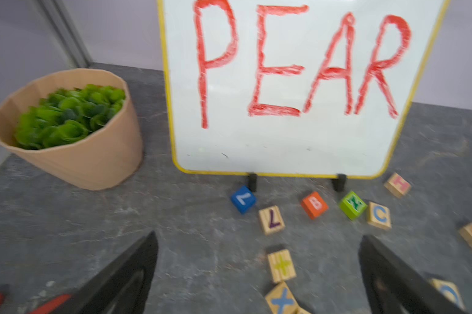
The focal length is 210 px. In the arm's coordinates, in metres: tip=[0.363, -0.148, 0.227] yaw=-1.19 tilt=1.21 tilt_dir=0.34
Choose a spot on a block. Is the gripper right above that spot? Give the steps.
Block: at (313, 204)
Spot straight below the gripper: (229, 299)
Error right in the image ≈ 0.124 m
Error up in the image ≈ 0.113 m
Image right, in the arm's axes = (cos(yaw), sin(yaw)) = (cos(-1.19), sin(-1.19)) = (0.372, -0.928)
Image up, in the arm's axes = (-sin(yaw), cos(yaw)) = (0.928, 0.372)
Move = error right × image right + error up × image up = 0.124 × (0.372, -0.928) + 0.113 × (0.928, 0.372) = (0.151, -0.073) m
New position = tip + move = (0.363, -0.148) + (0.151, -0.073) = (0.514, -0.221) m
Length of the move = √(0.151² + (-0.073)²) = 0.168 m
Lined up (within 0.02 m)? 0.168 ≥ 0.02, so no
